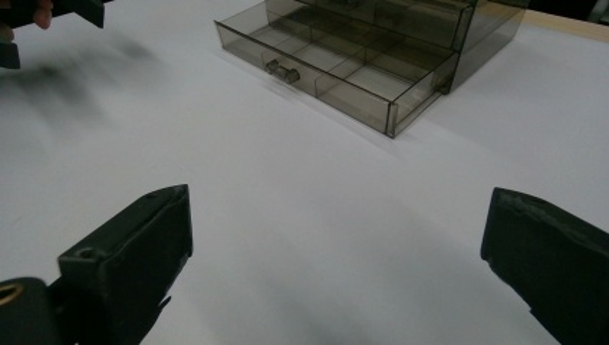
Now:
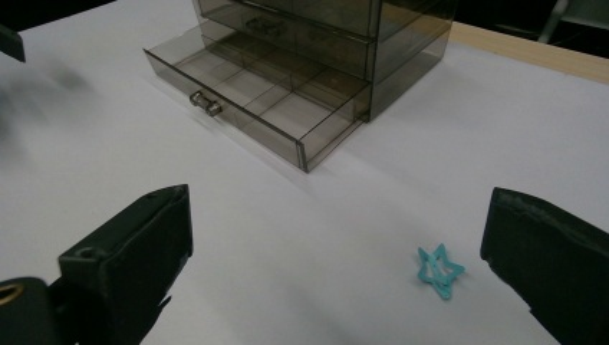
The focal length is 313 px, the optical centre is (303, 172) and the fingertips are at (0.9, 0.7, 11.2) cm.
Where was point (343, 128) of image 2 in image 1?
[425, 98]
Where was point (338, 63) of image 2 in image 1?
[420, 34]
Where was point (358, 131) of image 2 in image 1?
[437, 103]
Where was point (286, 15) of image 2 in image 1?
out of view
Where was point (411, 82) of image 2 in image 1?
[485, 59]
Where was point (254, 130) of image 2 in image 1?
[333, 98]
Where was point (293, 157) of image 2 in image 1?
[378, 122]
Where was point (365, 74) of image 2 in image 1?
[453, 42]
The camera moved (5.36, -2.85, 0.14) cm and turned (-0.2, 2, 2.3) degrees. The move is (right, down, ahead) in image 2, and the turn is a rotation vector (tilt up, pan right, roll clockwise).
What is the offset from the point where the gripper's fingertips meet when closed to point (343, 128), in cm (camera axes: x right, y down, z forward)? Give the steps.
Match in image 1: (425, 98)
Lens distortion: small
Without the rotation = (425, 98) rotated by (0.2, -2, -2.3) degrees = (410, 93)
Shift in x = 410 - 343 = 67 px
Pixels from centre = 410 - 303 = 107 px
Depth = (focal length * move right - pixels from centre * move ahead) / shift = (313 * 5.36 - 107 * 0.14) / 67 = (1677.68 - 14.98) / 67 = 1662.7 / 67 = 24.8 cm
Right of the camera = (x - centre x) * depth / focal length = (343 - 303) * 24.8 / 313 = 3.2 cm
Down from the camera = (y - centre y) * depth / focal length = (128 - 172) * 24.8 / 313 = -3.5 cm
From the fingertips = (right, down, depth) - fingertips = (3.2, -3.5, 24.8) - (0.9, 0.7, 11.2) = (2.3, -4.2, 13.6) cm
Between the fingers? no
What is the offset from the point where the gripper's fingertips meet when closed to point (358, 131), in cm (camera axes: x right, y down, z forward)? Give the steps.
Match in image 1: (437, 103)
Lens distortion: small
Without the rotation = (437, 103) rotated by (0.2, -2, -2.3) degrees = (422, 98)
Shift in x = 422 - 358 = 64 px
Pixels from centre = 422 - 303 = 119 px
Depth = (focal length * move right - pixels from centre * move ahead) / shift = (313 * 5.36 - 119 * 0.14) / 64 = (1677.68 - 16.66) / 64 = 1661.02 / 64 = 26.0 cm
Right of the camera = (x - centre x) * depth / focal length = (358 - 303) * 26.0 / 313 = 4.6 cm
Down from the camera = (y - centre y) * depth / focal length = (131 - 172) * 26.0 / 313 = -3.4 cm
From the fingertips = (right, down, depth) - fingertips = (4.6, -3.4, 26.0) - (0.9, 0.7, 11.2) = (3.7, -4.1, 14.8) cm
Between the fingers? no
